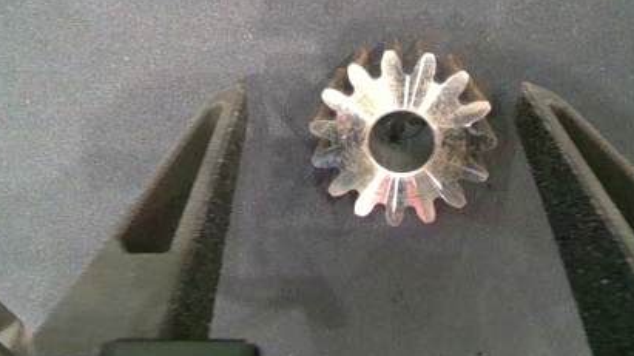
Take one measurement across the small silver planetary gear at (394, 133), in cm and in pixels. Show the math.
Actual size ≈ 3.8 cm
Edge pixels: (322, 137), (491, 129)
Size in pixels = √((491 − 322)² + (137 − 129)²) = 169 px
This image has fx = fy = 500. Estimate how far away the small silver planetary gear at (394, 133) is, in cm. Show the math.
Depth = focal length × actual size ÷ size in pixels = 500 × 3.8 ÷ 169 = 11.2 cm
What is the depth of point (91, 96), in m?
0.144
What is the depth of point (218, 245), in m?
0.089
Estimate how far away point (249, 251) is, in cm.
15.3
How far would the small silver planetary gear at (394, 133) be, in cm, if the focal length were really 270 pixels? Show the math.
Depth = focal length × actual size ÷ size in pixels = 270 × 3.8 ÷ 169 = 6.1 cm
